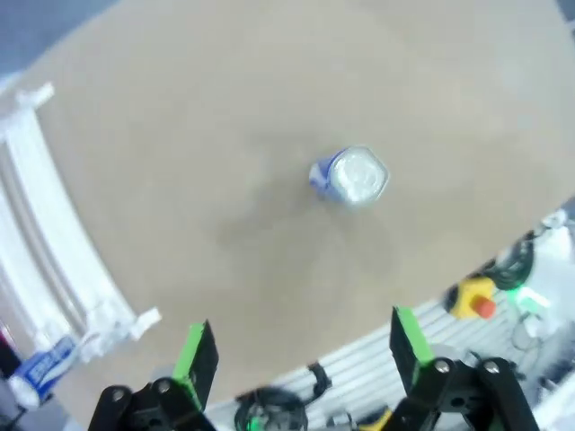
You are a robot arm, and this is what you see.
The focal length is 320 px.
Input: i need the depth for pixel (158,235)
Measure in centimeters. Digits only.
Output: 38.9
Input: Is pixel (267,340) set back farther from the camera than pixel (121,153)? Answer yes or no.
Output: yes
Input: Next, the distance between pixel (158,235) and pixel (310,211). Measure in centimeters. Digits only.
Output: 19.5
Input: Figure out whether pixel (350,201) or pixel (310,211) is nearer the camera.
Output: pixel (350,201)
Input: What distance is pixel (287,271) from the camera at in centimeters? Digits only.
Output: 41.4
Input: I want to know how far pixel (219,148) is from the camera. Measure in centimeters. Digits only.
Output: 37.9
